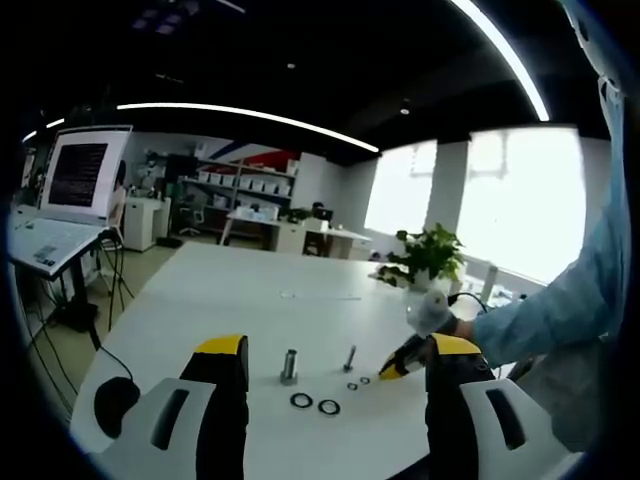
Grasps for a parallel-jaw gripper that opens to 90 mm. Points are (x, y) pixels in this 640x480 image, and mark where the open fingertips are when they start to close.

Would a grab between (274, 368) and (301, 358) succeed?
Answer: Yes

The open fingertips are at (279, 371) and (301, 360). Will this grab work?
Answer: Yes

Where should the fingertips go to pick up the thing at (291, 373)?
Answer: [[276, 363], [303, 366]]

